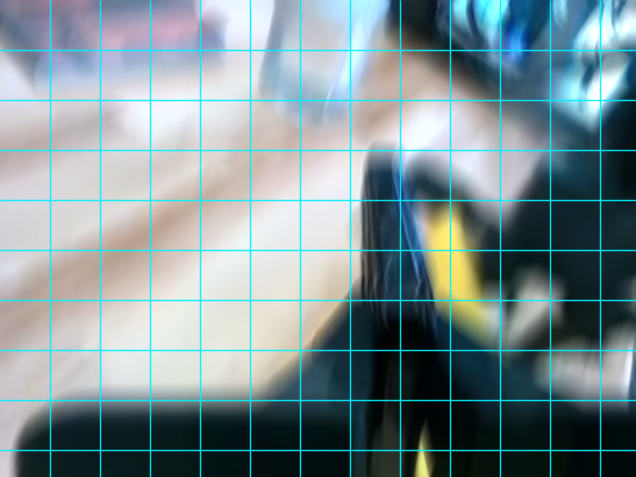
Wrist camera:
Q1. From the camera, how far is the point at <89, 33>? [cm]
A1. 34.6

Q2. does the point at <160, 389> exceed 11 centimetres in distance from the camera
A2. Yes

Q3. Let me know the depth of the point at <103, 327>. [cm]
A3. 21.9

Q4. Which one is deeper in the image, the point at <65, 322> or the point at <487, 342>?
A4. point at <65, 322>

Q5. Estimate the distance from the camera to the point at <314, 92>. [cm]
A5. 36.6

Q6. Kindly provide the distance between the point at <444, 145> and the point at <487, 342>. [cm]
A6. 37.5

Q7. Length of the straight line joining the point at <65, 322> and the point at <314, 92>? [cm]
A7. 25.3

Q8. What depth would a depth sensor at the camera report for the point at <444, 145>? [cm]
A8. 41.9

